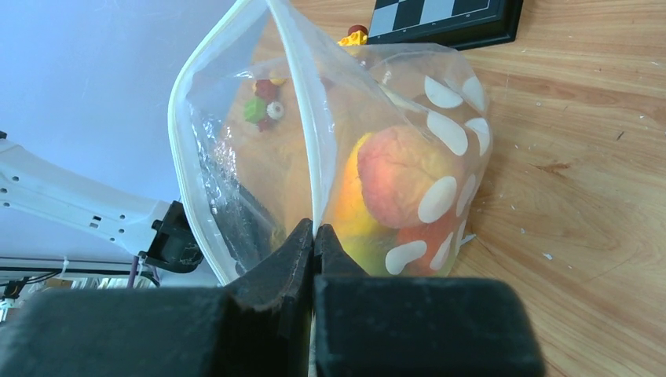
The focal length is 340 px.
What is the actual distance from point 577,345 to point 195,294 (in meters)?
0.296

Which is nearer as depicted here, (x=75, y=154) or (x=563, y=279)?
(x=563, y=279)

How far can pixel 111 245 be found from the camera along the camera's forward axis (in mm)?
717

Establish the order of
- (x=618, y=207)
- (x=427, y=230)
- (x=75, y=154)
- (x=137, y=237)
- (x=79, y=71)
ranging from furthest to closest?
(x=75, y=154), (x=79, y=71), (x=137, y=237), (x=618, y=207), (x=427, y=230)

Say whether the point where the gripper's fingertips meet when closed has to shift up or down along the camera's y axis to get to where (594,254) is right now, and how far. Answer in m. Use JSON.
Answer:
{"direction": "down", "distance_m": 0.032}

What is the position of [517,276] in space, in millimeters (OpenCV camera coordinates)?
(153, 73, 272)

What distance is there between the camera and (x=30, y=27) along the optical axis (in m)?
0.517

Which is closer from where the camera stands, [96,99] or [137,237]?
[137,237]

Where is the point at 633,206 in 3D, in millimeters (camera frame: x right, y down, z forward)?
(212, 14, 233)

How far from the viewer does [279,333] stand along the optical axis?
0.057 metres

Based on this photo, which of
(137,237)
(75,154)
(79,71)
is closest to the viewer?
(137,237)

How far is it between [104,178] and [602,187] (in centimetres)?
77.1

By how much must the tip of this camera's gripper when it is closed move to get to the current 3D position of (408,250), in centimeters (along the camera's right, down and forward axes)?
(5.3, 2.1, 5.4)

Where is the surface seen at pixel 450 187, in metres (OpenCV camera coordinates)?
(0.076, 0.000, 0.211)

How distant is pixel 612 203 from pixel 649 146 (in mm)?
45

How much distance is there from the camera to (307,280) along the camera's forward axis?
0.298 ft

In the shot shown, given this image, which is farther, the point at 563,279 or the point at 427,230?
the point at 563,279

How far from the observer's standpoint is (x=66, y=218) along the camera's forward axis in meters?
0.389

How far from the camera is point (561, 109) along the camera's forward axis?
0.276 metres

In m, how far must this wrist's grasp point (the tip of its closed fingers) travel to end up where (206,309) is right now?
0.116

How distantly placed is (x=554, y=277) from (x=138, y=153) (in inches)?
28.13

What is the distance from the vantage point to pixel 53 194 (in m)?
0.376

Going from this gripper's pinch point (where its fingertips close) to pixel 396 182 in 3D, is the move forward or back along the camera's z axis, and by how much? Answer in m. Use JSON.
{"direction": "forward", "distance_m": 0.044}

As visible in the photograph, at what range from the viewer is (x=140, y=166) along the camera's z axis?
690 millimetres

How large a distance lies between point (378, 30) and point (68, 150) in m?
0.587

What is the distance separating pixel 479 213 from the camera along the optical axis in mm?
304

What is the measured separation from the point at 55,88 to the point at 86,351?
715 millimetres
